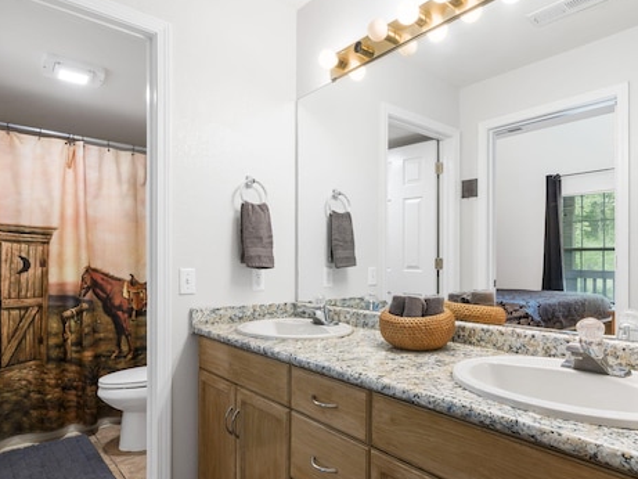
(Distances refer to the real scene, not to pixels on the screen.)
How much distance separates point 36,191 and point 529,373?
2935mm

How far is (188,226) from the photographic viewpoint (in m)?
1.96

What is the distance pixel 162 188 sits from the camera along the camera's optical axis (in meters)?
1.89

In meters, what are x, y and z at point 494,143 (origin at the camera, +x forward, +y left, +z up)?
(1.47, -0.58, 0.31)

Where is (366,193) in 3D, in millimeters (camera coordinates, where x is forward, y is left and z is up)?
(2020, -214, 205)

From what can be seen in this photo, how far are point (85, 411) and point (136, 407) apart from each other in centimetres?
61

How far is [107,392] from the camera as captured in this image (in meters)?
2.55

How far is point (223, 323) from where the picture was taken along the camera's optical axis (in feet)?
6.65

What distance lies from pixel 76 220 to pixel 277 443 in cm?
225

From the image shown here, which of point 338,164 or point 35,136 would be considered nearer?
point 338,164

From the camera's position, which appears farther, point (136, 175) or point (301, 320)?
point (136, 175)

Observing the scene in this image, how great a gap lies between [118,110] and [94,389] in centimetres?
189

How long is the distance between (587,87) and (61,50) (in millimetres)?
2493

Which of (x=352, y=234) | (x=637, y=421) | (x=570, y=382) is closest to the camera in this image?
(x=637, y=421)

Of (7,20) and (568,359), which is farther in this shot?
(7,20)

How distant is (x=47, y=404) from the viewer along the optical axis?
280cm

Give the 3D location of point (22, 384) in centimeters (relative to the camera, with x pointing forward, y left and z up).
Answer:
(275, 175, -86)

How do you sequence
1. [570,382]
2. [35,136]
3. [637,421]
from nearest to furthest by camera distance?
[637,421]
[570,382]
[35,136]

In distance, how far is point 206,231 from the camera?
6.60 ft

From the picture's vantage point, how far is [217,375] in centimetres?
181

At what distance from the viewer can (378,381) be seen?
1078 mm

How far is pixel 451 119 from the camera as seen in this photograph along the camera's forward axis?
1.58 metres

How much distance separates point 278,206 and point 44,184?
1656 mm
